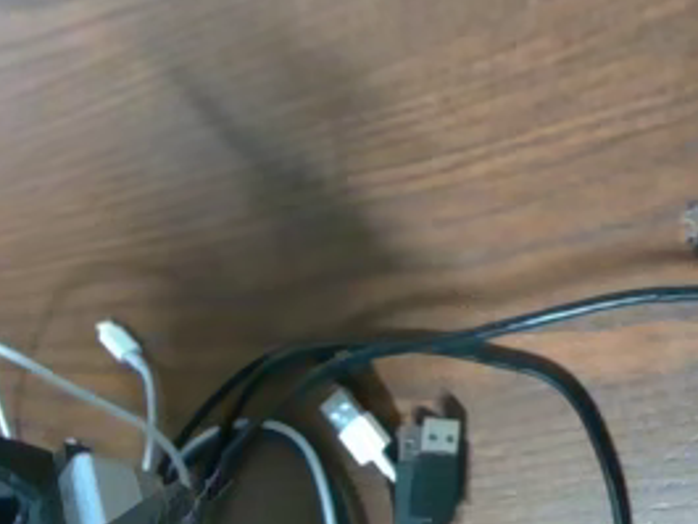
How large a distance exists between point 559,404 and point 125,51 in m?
0.266

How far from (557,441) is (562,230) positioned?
0.069 m

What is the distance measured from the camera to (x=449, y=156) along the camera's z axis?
1.009 ft

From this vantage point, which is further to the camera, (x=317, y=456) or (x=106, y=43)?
(x=106, y=43)

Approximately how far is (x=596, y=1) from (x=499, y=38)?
1.48 inches

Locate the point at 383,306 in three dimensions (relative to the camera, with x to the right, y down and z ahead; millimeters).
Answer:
(14, 16, 318)

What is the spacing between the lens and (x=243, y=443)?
0.352 metres

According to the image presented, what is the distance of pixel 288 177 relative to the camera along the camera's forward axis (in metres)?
0.352

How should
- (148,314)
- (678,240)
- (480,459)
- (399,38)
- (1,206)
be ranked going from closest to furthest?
(678,240) → (480,459) → (399,38) → (148,314) → (1,206)

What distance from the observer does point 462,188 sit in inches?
11.91

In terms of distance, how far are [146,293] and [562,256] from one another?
19.6cm

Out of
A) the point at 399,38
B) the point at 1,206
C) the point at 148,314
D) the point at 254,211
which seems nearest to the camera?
the point at 399,38

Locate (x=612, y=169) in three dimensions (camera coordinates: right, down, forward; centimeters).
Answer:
(8.6, -3.0, 26.9)

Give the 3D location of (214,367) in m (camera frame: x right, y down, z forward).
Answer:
(-0.053, 0.043, 0.367)

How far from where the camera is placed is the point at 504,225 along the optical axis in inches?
11.47

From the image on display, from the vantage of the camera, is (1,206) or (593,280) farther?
(1,206)

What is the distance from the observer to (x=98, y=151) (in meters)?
0.423

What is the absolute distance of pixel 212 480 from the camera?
35.9 cm

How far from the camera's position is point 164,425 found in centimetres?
38.0

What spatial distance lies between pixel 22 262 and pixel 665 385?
1.056 ft

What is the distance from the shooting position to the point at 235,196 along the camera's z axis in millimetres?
369

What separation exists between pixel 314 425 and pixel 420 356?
0.054 m

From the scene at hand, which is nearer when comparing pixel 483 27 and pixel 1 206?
pixel 483 27
